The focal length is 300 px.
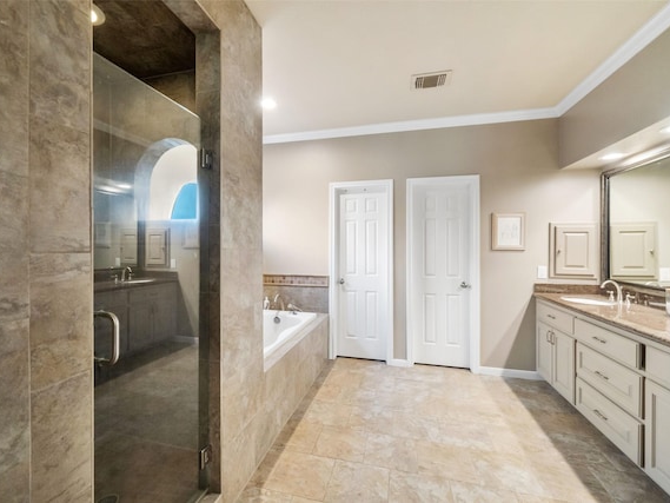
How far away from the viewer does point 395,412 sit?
246 cm

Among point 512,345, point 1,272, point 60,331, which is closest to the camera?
point 1,272

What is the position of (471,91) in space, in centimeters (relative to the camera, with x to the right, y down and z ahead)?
(121, -143, 274)

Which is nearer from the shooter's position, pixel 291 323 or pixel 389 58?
pixel 389 58

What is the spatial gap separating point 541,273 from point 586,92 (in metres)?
1.66

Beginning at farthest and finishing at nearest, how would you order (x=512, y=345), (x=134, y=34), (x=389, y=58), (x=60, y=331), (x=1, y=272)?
(x=512, y=345), (x=389, y=58), (x=134, y=34), (x=60, y=331), (x=1, y=272)

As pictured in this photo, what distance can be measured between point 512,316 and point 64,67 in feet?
12.2

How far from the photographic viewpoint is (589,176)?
3.07 meters

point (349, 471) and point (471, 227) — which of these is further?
point (471, 227)

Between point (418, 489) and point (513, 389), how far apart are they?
176 centimetres

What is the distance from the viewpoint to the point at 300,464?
1844mm

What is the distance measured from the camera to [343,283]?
12.3 feet

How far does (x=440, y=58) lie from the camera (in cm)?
226

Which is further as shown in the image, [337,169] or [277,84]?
[337,169]

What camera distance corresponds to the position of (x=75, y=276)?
2.51 feet

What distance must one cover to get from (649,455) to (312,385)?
230 centimetres

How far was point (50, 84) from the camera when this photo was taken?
0.70m

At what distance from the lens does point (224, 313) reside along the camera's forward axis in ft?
4.78

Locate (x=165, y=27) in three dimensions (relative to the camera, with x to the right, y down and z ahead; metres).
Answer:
(-0.93, -1.22, 1.59)

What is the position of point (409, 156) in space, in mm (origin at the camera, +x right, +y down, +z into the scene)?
(825, -1074, 3411)

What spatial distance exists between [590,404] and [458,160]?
7.87 ft

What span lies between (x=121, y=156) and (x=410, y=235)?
9.34ft

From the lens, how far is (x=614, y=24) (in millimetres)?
1935
